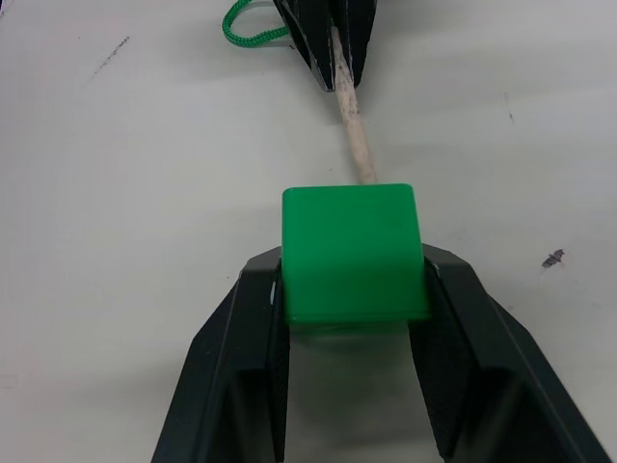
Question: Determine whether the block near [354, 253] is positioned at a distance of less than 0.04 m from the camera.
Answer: No.

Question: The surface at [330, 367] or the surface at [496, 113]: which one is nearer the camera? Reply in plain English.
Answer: Closer: the surface at [330, 367]

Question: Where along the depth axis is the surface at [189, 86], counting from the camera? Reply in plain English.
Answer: 0.126 m.

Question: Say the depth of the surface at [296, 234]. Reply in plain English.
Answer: Estimated at 0.077 m.

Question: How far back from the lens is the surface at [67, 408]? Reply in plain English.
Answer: 0.091 m.

